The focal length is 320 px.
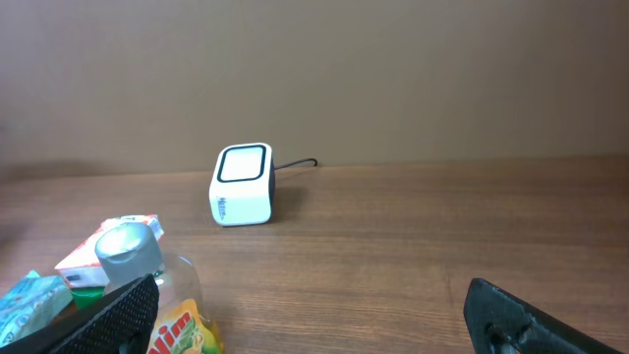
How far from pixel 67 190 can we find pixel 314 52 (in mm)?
607

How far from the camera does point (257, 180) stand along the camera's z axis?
467 millimetres

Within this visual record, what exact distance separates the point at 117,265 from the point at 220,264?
0.240m

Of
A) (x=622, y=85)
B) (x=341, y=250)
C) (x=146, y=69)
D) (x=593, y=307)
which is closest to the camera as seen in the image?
(x=593, y=307)

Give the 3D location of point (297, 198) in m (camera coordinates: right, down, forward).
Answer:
(-0.024, 0.037, 0.535)

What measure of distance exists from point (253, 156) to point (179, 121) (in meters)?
0.242

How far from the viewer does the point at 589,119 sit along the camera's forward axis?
20.55 inches

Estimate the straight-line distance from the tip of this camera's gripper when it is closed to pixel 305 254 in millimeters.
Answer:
314

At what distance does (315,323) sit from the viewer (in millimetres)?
307

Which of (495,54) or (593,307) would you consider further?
(495,54)

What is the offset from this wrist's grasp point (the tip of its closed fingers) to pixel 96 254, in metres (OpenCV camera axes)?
(-0.118, 0.008, 0.078)

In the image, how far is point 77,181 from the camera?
0.729 meters

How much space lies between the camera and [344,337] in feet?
0.947

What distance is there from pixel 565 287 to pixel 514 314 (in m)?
0.321

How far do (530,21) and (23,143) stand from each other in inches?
41.47

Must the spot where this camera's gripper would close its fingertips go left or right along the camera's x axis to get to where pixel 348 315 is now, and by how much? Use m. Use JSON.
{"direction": "right", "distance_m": 0.036}

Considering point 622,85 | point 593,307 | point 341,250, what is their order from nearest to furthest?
point 593,307 → point 341,250 → point 622,85

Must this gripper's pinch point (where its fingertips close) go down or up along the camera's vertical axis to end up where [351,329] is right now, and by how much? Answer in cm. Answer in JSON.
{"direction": "down", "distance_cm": 10.8}

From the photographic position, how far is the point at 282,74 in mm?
571

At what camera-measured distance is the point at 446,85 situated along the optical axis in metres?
0.534

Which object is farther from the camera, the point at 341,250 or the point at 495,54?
the point at 495,54

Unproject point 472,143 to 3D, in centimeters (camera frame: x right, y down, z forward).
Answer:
(29.0, -6.0, 57.2)

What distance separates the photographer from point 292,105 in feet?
1.954

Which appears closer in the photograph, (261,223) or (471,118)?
(261,223)

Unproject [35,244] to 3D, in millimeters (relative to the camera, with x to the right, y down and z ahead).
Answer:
(-435, 108, 499)

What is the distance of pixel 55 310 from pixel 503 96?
680 millimetres

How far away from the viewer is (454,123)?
1.842ft
